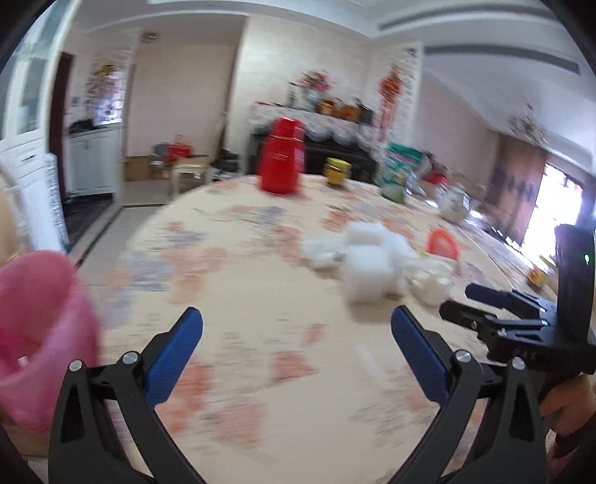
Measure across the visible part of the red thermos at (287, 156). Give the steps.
Physical size ≈ 13.7 cm
Opposite edges: (260, 153), (304, 159)
Size in pixels = √((304 − 260)² + (159 − 153)²) = 44 px
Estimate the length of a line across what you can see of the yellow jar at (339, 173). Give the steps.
Physical size ≈ 10.6 cm
Opposite edges: (323, 170), (349, 176)
Size in pixels = √((349 − 323)² + (176 − 170)²) = 27 px
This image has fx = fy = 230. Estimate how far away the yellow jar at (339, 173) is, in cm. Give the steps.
Depth = focal length × physical size ÷ size in pixels = 230 × 10.6 ÷ 27 = 90.3 cm
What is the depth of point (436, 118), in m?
3.138
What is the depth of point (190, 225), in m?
0.421
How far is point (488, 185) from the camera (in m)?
4.027
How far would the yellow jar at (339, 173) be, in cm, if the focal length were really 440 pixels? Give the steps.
Depth = focal length × physical size ÷ size in pixels = 440 × 10.6 ÷ 27 = 172.7 cm
